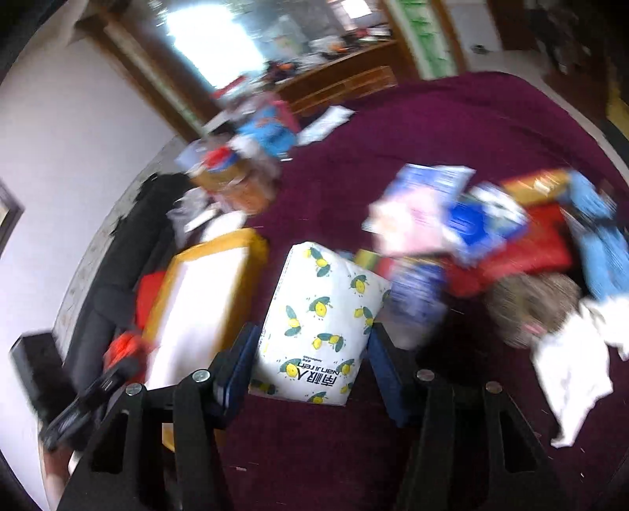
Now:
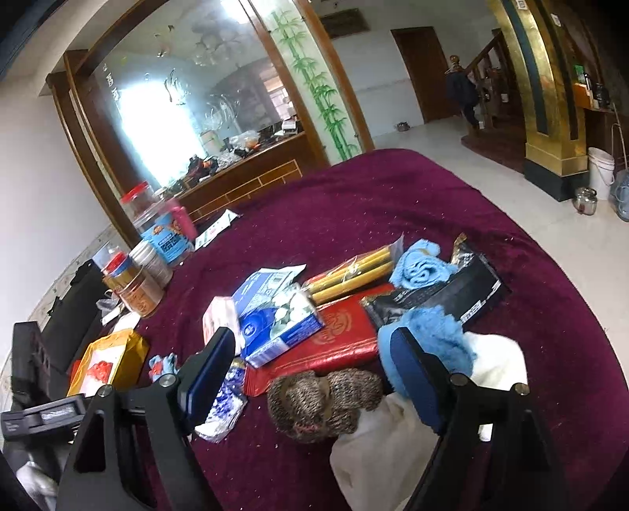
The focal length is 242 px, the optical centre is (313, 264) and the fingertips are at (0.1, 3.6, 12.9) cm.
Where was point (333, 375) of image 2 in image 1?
[555, 277]
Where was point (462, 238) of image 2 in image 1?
[607, 185]
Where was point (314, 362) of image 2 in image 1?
[525, 265]
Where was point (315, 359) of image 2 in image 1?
[526, 262]
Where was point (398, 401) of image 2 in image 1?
[597, 307]
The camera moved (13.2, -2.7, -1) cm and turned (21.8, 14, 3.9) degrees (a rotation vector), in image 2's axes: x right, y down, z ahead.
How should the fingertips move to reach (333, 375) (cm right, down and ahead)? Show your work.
Same point in image 1: (555, 277)
Lens distortion: too large to triangulate
Depth ≈ 14.8 cm
Right of the camera ≈ 1.4 cm
Down from the camera ≈ 7.3 cm
From the fingertips = (right, down, depth) − fingertips = (1.4, 7.3, 14.8) − (0.1, 3.6, 12.9) = (1.3, 3.7, 1.9) cm
Would closing now pinch that exact spot? no
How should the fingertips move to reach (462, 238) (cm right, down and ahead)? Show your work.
Same point in image 1: (607, 185)
Lens distortion: too large to triangulate
Depth ≈ 18.8 cm
Right of the camera ≈ 13.5 cm
Down from the camera ≈ -2.4 cm
From the fingertips = (right, down, depth) − fingertips = (13.5, -2.4, 18.8) − (0.1, 3.6, 12.9) = (13.4, -6.0, 5.9) cm
Would closing now pinch that exact spot? no
